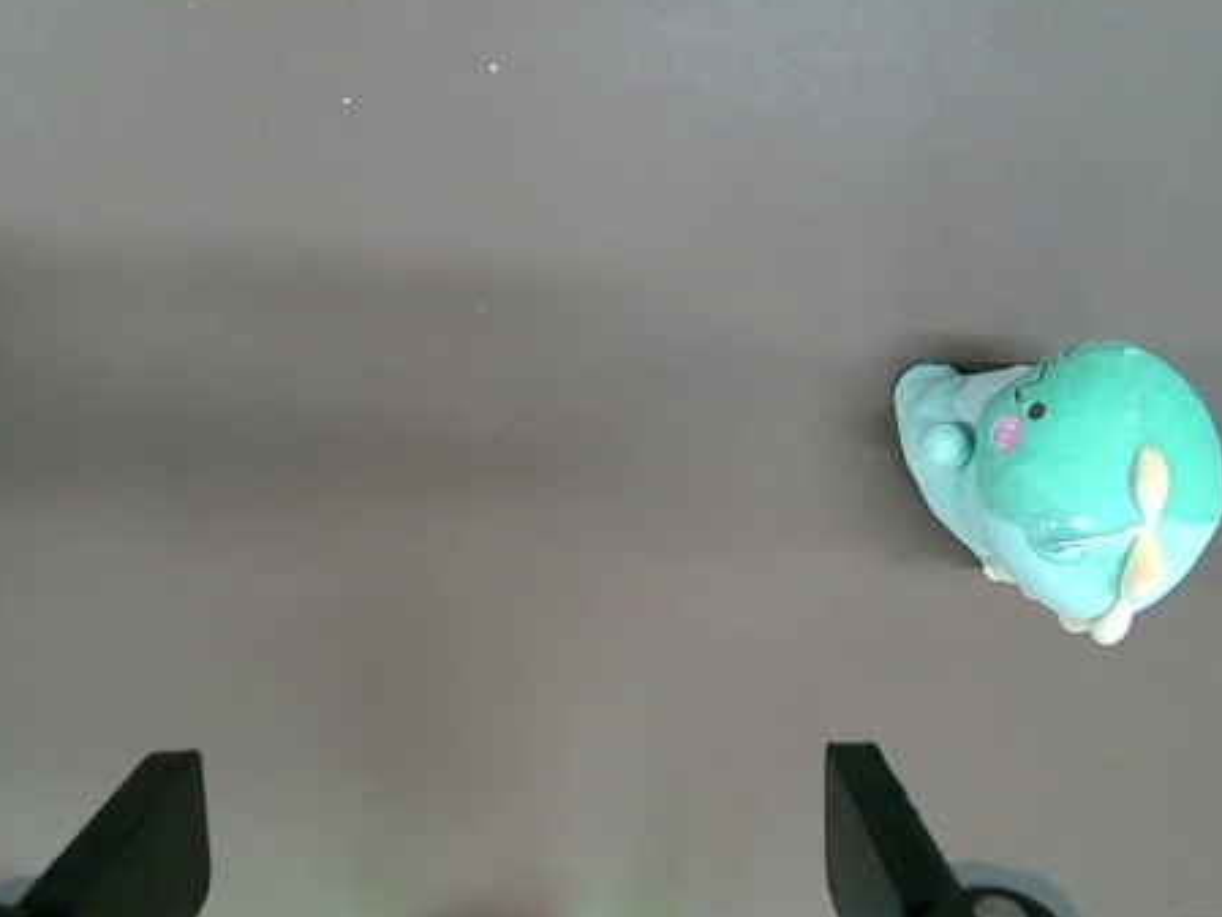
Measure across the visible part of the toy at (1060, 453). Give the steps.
Physical size ≈ 13.4 cm
Edges: (981, 374), (1183, 576)
Apparent size = √((1183 − 981)² + (576 − 374)²) = 286 px
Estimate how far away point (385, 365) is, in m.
0.619
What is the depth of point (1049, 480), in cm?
45.0
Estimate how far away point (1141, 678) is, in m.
0.648
